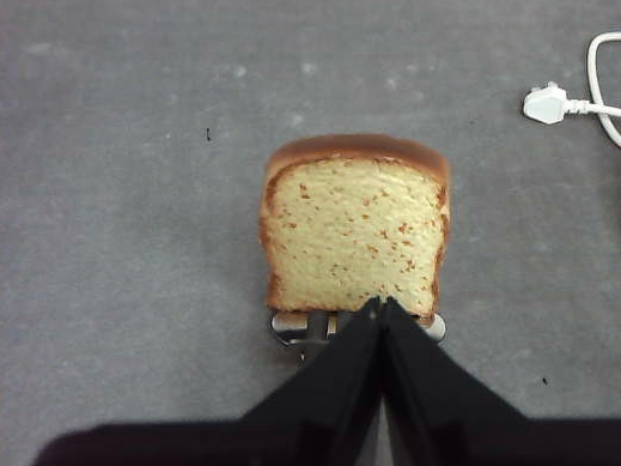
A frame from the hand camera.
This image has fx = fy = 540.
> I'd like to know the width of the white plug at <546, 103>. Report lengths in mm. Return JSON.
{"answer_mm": 37}
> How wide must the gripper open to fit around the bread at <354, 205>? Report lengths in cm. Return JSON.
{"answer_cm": 10.6}
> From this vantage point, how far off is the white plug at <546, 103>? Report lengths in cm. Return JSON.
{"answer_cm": 49.7}
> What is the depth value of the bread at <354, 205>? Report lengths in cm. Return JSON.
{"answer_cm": 29.5}
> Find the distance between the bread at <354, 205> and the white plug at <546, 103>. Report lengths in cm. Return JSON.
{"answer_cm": 27.7}
